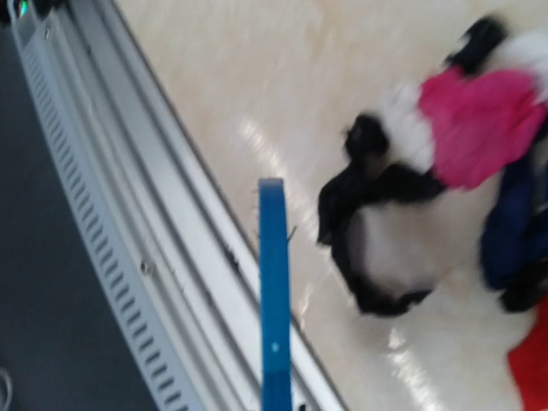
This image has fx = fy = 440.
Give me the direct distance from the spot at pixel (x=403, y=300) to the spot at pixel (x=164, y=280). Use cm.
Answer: 16.7
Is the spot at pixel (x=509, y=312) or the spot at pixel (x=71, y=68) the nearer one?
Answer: spot at pixel (x=509, y=312)
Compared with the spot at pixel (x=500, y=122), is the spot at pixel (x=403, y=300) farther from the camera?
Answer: Yes.
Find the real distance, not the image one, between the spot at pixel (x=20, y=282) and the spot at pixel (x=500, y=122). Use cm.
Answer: 41.9
